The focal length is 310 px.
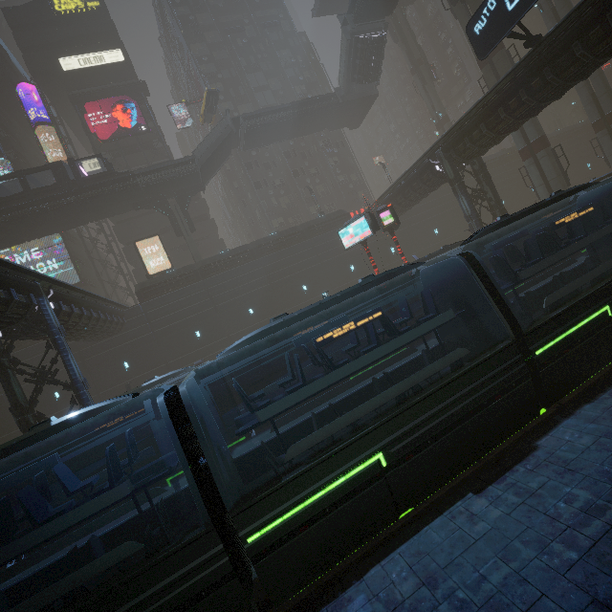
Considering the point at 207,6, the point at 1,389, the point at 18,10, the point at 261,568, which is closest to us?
the point at 261,568

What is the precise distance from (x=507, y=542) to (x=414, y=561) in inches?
66.2

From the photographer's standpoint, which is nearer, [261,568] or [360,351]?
[261,568]

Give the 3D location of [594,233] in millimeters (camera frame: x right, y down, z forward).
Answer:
(9091, -2276, 9648)

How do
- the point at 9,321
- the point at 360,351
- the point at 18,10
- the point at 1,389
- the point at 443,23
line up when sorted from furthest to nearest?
the point at 443,23, the point at 18,10, the point at 1,389, the point at 9,321, the point at 360,351

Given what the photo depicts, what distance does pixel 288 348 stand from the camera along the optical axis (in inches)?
552

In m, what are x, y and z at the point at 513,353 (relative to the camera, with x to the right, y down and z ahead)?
(5.49, 1.25, 8.07)

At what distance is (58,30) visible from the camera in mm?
39594

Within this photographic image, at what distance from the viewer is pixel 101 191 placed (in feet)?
96.5

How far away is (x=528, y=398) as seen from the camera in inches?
319

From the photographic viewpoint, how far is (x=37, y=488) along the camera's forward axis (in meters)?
6.69

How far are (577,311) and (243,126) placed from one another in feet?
117

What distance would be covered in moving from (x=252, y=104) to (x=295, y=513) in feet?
173

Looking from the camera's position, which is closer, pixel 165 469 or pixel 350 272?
pixel 165 469

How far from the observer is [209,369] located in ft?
95.4

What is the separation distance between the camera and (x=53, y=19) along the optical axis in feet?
130

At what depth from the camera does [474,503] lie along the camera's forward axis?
6445mm

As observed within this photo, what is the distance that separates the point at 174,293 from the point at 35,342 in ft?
39.0

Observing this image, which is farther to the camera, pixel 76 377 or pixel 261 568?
pixel 76 377

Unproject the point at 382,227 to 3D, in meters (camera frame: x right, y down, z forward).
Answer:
(5.38, -5.51, 21.38)

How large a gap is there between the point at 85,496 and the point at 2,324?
37.2ft

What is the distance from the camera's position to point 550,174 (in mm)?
25828

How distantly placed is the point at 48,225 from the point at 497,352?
127 feet
